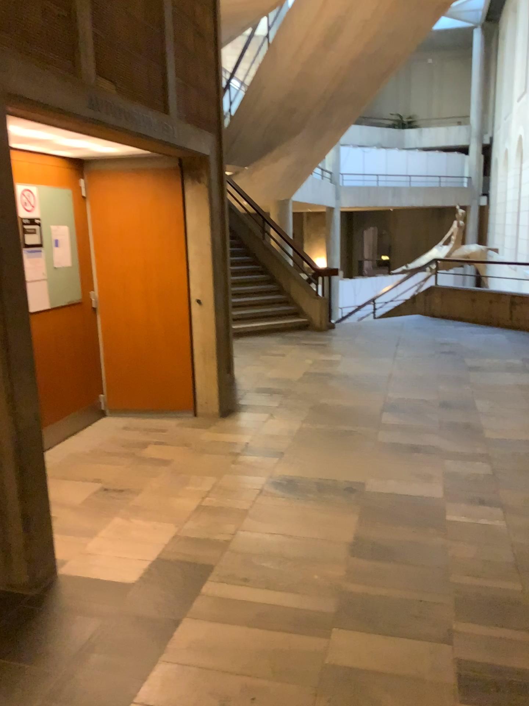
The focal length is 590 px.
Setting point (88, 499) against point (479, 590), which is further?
point (88, 499)

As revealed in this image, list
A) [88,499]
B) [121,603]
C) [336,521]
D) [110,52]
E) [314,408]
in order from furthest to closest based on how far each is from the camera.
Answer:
[314,408], [110,52], [88,499], [336,521], [121,603]

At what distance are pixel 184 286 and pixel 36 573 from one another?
8.59ft

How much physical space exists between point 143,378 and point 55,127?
233 cm

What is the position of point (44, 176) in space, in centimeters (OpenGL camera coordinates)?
(-157, 120, -418)

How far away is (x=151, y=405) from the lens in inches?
195

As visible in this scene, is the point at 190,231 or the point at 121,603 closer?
the point at 121,603

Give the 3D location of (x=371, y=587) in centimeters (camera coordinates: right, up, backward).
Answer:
(47, -104, -252)

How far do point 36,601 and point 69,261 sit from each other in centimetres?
270

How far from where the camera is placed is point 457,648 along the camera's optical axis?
2.15 meters

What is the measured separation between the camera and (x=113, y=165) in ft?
14.8

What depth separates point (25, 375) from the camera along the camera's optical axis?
2.51 meters

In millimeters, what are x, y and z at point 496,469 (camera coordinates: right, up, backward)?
(1456, -773, -3664)

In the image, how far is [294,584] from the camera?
101 inches

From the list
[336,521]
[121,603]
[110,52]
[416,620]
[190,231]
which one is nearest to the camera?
[416,620]

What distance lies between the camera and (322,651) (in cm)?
215

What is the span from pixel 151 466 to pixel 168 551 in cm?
108

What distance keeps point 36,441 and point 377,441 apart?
96.7 inches

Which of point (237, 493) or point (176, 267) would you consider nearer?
point (237, 493)

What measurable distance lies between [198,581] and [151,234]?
287 centimetres

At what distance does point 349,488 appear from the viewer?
136 inches

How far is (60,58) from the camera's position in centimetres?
314

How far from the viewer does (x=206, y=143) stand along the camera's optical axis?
4.45 meters
